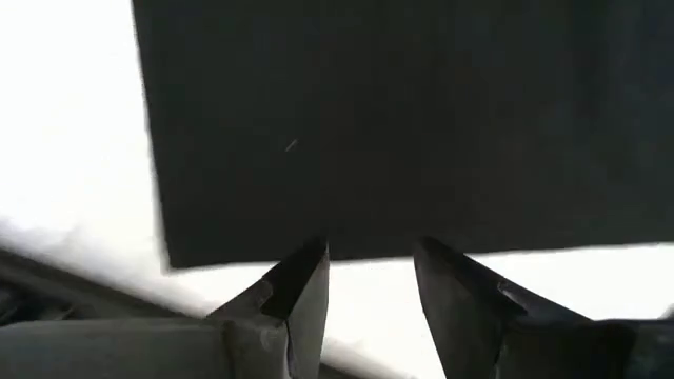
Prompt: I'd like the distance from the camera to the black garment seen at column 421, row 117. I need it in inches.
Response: 6.7

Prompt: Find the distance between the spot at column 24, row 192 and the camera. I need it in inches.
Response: 6.5

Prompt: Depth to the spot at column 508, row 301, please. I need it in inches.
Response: 2.5

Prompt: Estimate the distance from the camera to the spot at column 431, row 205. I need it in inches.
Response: 7.4

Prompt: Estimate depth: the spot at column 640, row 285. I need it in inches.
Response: 8.7

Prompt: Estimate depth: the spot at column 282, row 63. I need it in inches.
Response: 6.1

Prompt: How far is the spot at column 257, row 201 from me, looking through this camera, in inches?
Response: 7.0

